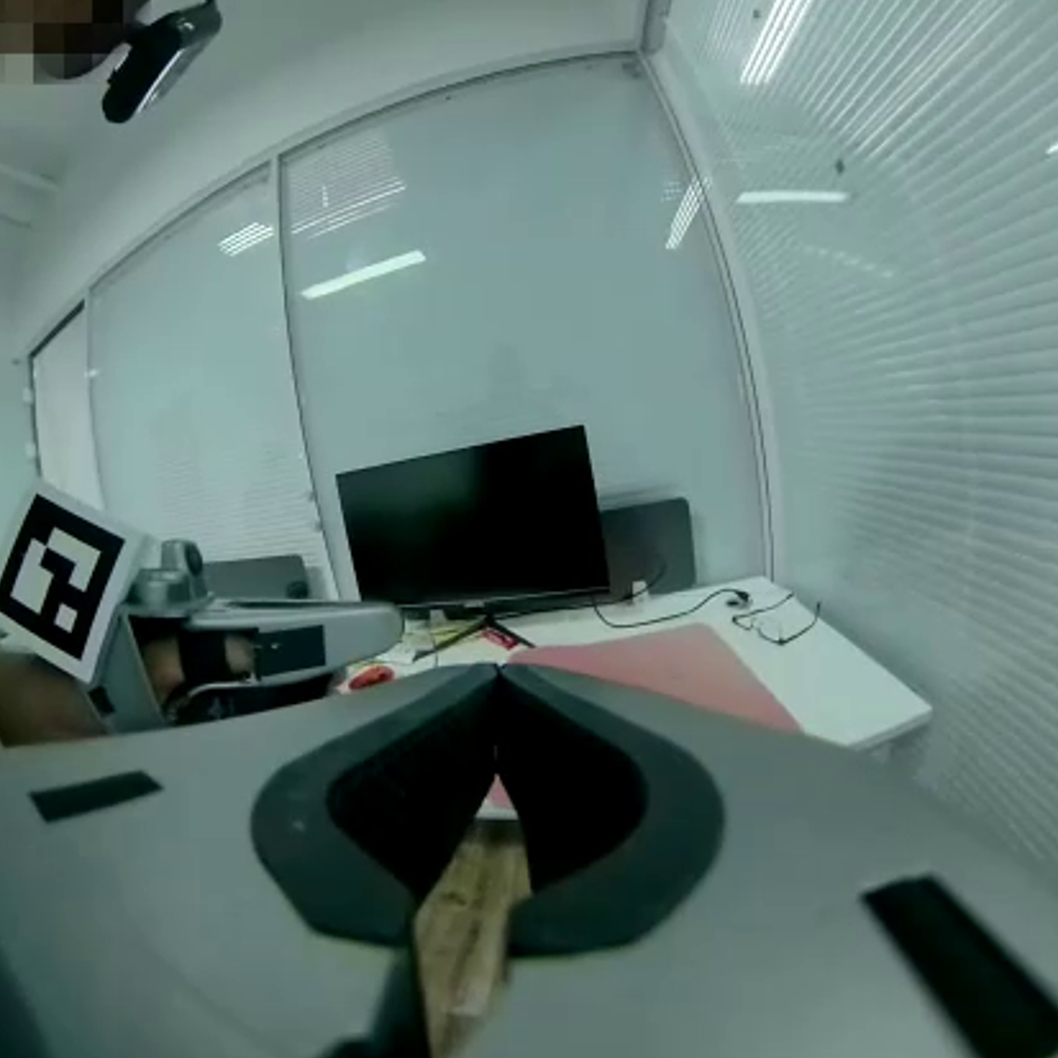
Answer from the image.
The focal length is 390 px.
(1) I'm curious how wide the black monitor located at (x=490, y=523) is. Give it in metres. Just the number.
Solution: 0.370
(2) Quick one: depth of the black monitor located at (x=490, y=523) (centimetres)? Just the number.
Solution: 85.2
